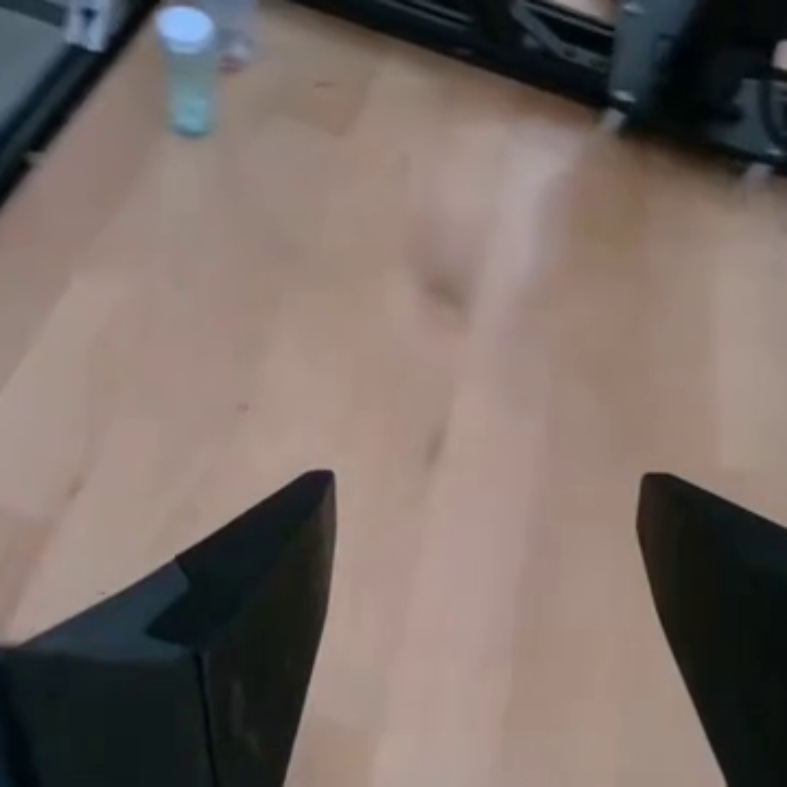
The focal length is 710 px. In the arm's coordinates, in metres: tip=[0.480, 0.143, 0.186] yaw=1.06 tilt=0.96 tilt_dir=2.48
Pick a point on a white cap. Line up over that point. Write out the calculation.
White cap: pixel (184, 33)
Spot straight below the gripper: (343, 715)
Offset right in the picture: about -0.105 m
Offset up in the picture: about 0.289 m
Picture right, in the arm's axes = (cos(yaw), sin(yaw)) = (cos(1.06), sin(1.06)) = (0.489, 0.872)
Picture up, in the arm's axes = (-sin(yaw), cos(yaw)) = (-0.872, 0.489)
Move = offset right * picture right + offset up * picture up = -0.105 * (0.489, 0.872) + 0.289 * (-0.872, 0.489) = (-0.303, 0.050) m
Target = tip + move = (0.480, 0.143) + (-0.303, 0.050) = (0.177, 0.193) m
Distance to move = sqrt((-0.303)^2 + 0.050^2) = 0.307 m
Already lined up (within 0.02 m)? 0.307 >= 0.02, so no
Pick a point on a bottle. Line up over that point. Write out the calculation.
Bottle: pixel (189, 112)
Spot straight below the gripper: (343, 715)
Offset right in the picture: about -0.105 m
Offset up in the picture: about 0.291 m
Picture right, in the arm's axes = (cos(yaw), sin(yaw)) = (cos(1.06), sin(1.06)) = (0.489, 0.872)
Picture up, in the arm's axes = (-sin(yaw), cos(yaw)) = (-0.872, 0.489)
Move = offset right * picture right + offset up * picture up = -0.105 * (0.489, 0.872) + 0.291 * (-0.872, 0.489) = (-0.305, 0.051) m
Target = tip + move = (0.480, 0.143) + (-0.305, 0.051) = (0.175, 0.194) m
Distance to move = sqrt((-0.305)^2 + 0.051^2) = 0.309 m
Already lined up (within 0.02 m)? 0.309 >= 0.02, so no
